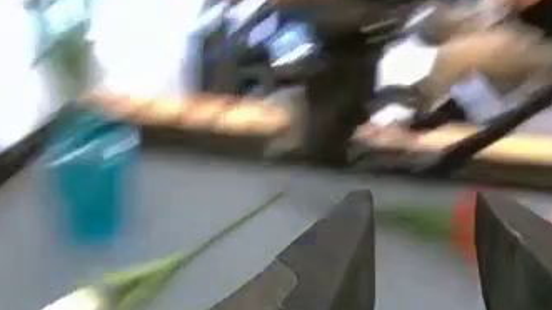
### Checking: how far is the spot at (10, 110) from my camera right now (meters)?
2.673 m

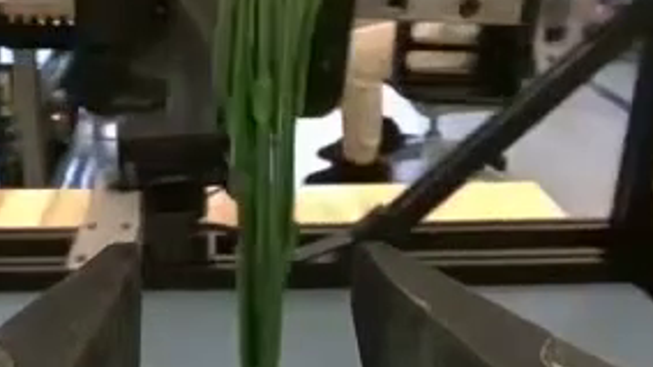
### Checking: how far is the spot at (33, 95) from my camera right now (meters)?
1.781 m

